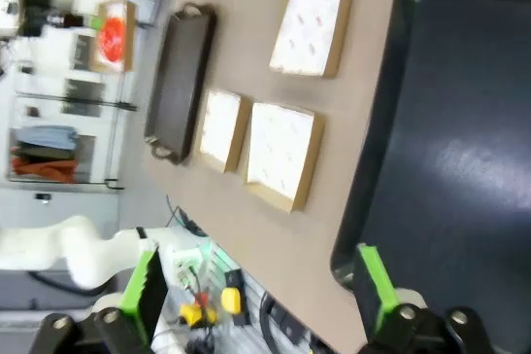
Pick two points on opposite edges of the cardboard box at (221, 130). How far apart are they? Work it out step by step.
True size ≈ 14.6 cm
Endpoints: (213, 167), (231, 93)
Size in pixels = √((231 - 213)² + (167 - 93)²) = 76 px
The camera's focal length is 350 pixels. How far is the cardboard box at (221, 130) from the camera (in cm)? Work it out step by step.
Distance from the camera = focal length × true size / size in pixels = 350 × 14.6 / 76 = 67.2 cm
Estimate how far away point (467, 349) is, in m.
0.071
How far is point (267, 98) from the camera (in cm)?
59.0
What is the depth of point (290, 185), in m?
0.513
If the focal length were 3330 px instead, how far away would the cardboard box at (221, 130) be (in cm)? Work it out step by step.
Distance from the camera = focal length × true size / size in pixels = 3330 × 14.6 / 76 = 639.7 cm
